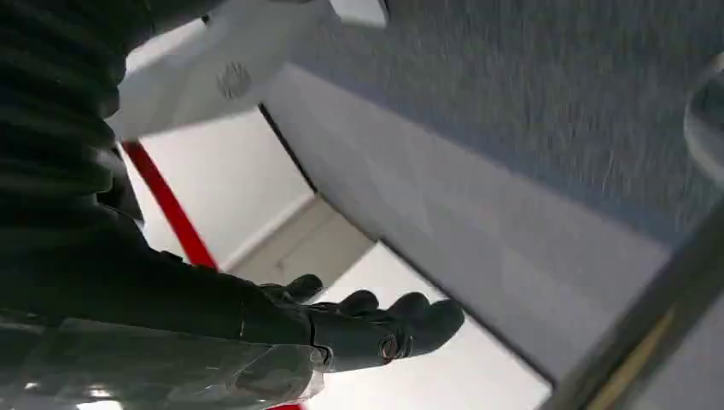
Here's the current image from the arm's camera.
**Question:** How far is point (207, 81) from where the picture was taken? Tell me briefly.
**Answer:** Roughly 964 mm.

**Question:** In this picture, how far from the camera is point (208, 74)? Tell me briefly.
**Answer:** Roughly 958 mm.

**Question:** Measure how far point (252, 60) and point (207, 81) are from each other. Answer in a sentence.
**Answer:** They're about 132 mm apart.

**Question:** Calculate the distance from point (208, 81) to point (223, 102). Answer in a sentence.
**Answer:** The distance is about 65 mm.

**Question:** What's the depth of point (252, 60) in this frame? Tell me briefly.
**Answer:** Close to 993 mm.

